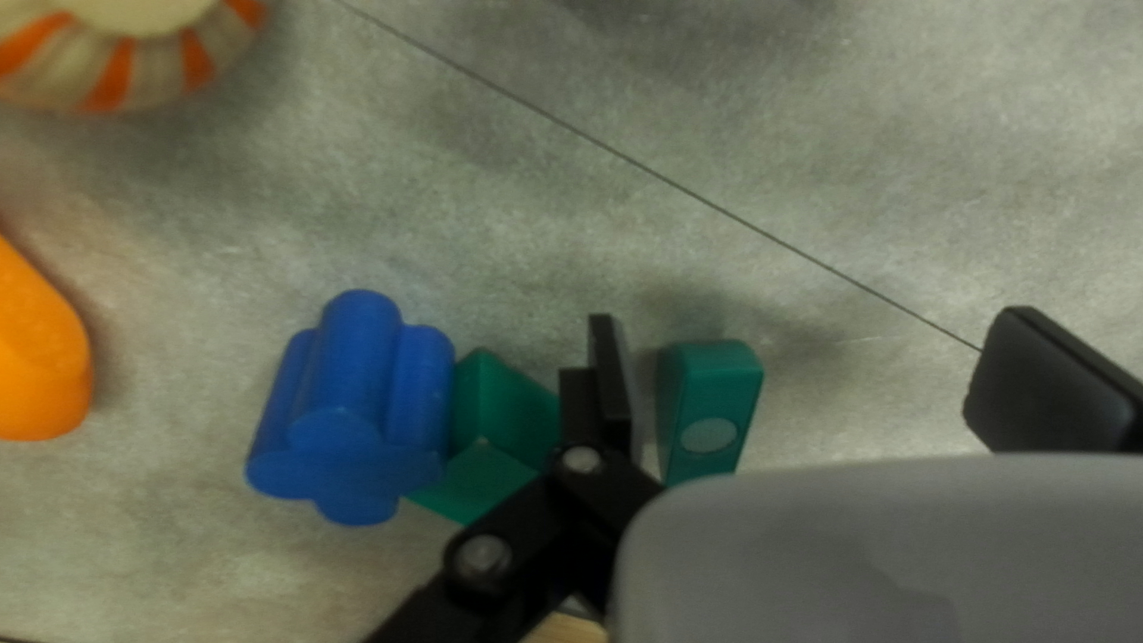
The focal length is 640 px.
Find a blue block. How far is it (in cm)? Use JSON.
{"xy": [351, 438], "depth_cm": 14.3}
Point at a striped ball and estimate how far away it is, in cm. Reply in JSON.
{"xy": [93, 59], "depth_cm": 8.6}
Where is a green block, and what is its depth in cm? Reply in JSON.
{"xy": [708, 378], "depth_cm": 16.0}
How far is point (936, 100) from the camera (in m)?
0.140
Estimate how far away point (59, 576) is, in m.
0.252
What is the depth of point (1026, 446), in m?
0.135
